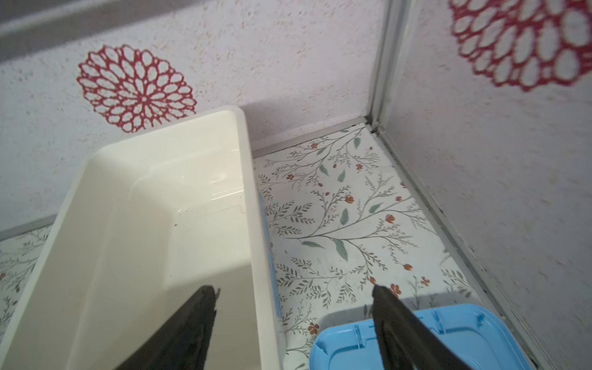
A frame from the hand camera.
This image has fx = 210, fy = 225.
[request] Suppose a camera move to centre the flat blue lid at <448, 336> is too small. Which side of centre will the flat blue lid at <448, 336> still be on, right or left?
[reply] Right
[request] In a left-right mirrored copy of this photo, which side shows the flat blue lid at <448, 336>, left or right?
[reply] Left
